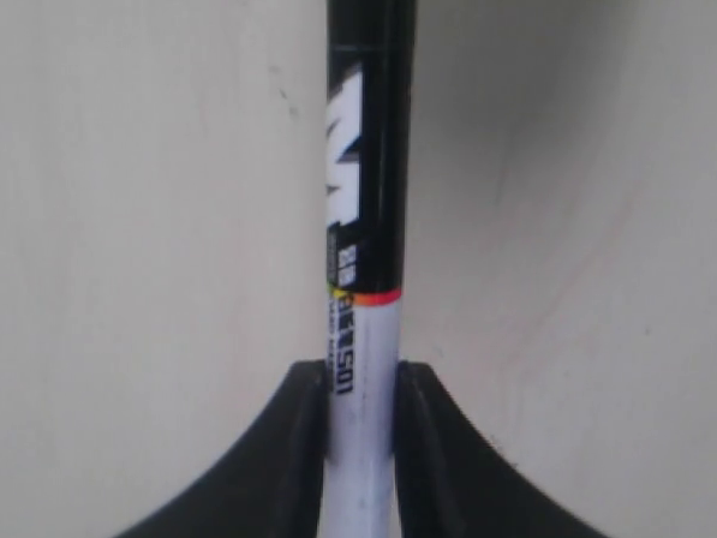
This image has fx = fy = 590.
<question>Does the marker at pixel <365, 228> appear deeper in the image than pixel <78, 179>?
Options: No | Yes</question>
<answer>No</answer>
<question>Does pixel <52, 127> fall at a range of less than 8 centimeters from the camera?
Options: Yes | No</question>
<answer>No</answer>
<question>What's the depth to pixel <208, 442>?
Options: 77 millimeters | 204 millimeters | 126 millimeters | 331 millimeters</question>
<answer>204 millimeters</answer>
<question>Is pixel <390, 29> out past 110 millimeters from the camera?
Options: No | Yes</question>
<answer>No</answer>
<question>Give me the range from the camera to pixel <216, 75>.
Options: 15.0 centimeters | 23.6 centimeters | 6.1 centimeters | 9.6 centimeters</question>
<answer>15.0 centimeters</answer>
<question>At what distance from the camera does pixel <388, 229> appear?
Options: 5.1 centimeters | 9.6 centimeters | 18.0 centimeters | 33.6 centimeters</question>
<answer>9.6 centimeters</answer>
